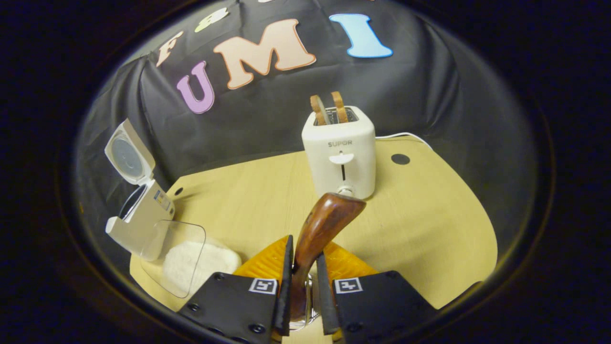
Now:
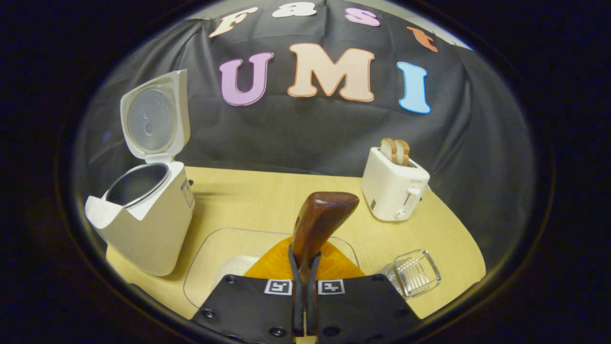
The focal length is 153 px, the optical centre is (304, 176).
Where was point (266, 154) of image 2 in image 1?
[238, 147]
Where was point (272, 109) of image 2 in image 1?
[228, 105]
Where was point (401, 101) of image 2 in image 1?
[350, 51]
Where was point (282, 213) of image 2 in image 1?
[231, 201]
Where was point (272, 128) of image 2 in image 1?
[233, 123]
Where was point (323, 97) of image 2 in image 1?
[263, 78]
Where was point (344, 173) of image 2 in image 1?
hidden
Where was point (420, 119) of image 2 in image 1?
[383, 64]
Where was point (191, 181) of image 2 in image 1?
[183, 187]
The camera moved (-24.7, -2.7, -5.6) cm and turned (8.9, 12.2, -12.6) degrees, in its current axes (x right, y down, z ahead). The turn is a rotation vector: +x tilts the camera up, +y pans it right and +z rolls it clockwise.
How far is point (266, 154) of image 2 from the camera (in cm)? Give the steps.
Same point in image 1: (238, 147)
Lens distortion: too large to triangulate
Depth ≈ 67.2 cm
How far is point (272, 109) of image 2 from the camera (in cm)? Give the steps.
Same point in image 1: (228, 105)
Lens distortion: too large to triangulate
Depth ≈ 57.3 cm
